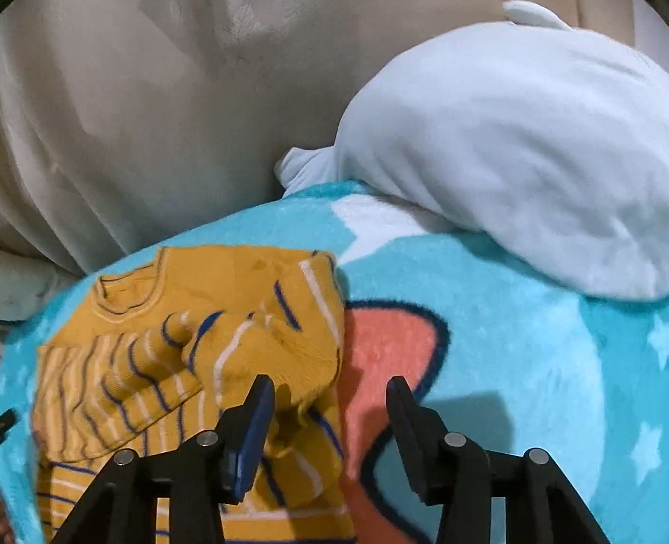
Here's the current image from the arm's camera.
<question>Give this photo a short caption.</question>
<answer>Gripper near a striped mustard top</answer>
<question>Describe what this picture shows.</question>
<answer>A partly folded mustard top with navy and pale stripes lies on a bright blue patterned fabric near a white pillow, with a black gripper in front.</answer>
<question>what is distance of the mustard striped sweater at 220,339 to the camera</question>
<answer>Around 14.8 cm</answer>
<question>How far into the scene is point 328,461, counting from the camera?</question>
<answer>Around 13.4 cm</answer>
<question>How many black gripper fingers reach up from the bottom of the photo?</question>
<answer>There are two black gripper fingers.</answer>
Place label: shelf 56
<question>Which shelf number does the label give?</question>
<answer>Shelf 56</answer>
